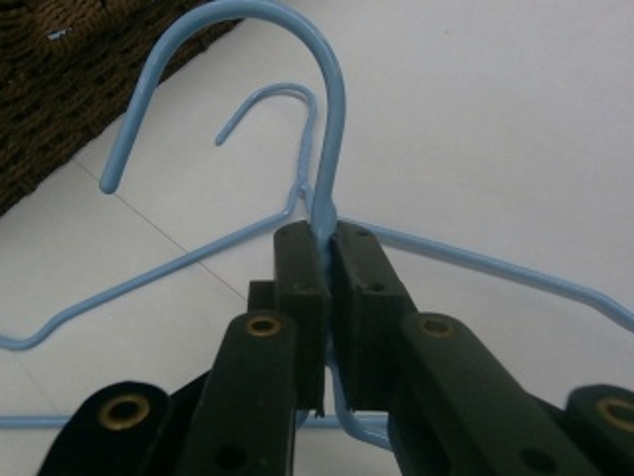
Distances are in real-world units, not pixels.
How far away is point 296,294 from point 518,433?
4.0 centimetres

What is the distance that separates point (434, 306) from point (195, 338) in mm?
108

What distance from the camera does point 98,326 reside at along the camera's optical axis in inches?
7.89

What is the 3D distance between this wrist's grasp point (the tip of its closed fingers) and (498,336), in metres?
0.109

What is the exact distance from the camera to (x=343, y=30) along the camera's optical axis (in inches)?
11.63

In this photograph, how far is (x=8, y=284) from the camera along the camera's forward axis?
0.711 feet

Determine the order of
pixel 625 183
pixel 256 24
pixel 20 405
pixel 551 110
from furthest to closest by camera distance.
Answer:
pixel 256 24 → pixel 551 110 → pixel 625 183 → pixel 20 405

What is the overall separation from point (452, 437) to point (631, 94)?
0.261 meters

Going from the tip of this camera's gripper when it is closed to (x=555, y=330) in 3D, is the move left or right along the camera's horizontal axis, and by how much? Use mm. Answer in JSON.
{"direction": "right", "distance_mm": 97}

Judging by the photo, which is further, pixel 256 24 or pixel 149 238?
pixel 256 24

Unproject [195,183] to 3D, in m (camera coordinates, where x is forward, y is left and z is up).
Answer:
(0.240, 0.069, 0.031)

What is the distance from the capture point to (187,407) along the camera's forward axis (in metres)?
0.059

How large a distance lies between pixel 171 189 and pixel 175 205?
0.039 ft

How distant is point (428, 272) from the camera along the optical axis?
0.200 m

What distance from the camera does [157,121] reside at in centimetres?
26.9

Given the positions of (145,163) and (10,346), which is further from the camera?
(145,163)

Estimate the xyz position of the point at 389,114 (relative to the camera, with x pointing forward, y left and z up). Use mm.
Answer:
(252, -41, 71)

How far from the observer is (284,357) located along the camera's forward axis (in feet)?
0.205

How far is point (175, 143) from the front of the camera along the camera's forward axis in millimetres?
257

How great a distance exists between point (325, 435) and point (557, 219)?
143 millimetres

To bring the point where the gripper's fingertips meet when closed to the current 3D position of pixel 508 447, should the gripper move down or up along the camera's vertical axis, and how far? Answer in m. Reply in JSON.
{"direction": "down", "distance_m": 0.017}

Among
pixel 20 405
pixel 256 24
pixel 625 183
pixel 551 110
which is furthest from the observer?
pixel 256 24

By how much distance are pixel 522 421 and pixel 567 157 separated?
20.9 centimetres

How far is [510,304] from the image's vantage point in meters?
0.190

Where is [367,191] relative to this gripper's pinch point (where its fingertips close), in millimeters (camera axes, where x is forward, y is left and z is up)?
(114, -26, 30)

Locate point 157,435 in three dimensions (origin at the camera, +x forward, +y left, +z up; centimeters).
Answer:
(5.0, 1.9, -2.4)

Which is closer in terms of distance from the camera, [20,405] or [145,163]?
[20,405]
